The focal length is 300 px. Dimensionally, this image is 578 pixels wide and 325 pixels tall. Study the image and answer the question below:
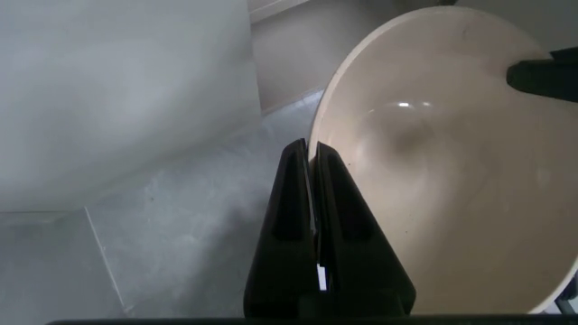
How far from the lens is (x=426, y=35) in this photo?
13.5 centimetres

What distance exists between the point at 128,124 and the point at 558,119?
15.42 inches

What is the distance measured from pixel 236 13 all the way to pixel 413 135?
19.1cm

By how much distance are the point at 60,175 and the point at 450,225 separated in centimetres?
47.4

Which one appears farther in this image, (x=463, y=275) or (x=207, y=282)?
(x=207, y=282)

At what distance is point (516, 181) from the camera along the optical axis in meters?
0.16

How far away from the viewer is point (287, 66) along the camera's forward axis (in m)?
0.62

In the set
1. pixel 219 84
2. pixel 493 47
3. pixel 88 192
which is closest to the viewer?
pixel 493 47

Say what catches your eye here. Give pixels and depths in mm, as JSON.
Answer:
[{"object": "bowl", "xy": [452, 171], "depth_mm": 171}]

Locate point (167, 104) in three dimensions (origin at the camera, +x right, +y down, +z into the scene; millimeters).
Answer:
(-148, -76, 354)

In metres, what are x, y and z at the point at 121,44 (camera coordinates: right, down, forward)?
(-0.135, -0.098, 0.234)

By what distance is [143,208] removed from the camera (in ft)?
2.14

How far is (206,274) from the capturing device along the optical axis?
0.66 m

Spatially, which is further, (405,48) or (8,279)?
(8,279)

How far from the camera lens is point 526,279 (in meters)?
0.13

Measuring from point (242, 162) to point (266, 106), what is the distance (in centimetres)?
15.6

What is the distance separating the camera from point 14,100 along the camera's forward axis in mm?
238

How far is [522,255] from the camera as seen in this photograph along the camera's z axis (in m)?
0.14
